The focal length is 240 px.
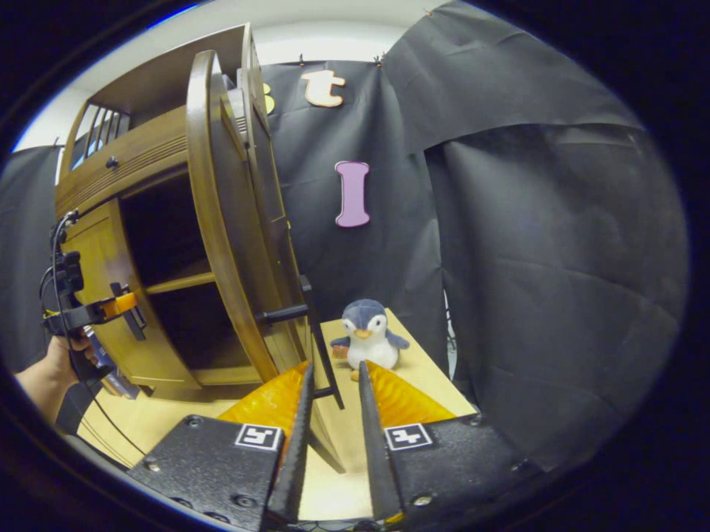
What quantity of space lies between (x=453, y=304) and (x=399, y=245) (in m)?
0.397

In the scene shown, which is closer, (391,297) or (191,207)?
(191,207)

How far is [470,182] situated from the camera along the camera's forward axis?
62.0cm

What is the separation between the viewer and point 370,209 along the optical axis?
1.006 metres

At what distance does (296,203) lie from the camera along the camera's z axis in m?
0.938

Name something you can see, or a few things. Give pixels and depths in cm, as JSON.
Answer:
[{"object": "light wooden table", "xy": [171, 417], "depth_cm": 34.9}, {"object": "plush penguin", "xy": [367, 336], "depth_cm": 48.3}]

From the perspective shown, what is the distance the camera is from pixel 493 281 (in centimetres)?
65.7

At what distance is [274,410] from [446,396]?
0.481 meters

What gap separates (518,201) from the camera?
0.502 m

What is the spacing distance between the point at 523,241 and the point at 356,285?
2.483ft

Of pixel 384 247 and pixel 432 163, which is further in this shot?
pixel 384 247

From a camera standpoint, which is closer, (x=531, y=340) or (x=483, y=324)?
(x=531, y=340)

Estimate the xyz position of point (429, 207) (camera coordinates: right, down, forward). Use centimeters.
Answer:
(33.9, -29.6, 100.4)

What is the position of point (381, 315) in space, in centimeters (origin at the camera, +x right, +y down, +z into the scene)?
(5.7, 11.8, 48.9)

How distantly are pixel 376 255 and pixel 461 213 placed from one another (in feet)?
1.478

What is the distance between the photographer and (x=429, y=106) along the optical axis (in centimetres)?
62.4

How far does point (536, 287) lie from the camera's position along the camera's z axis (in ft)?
1.680

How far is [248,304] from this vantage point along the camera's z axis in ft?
0.306
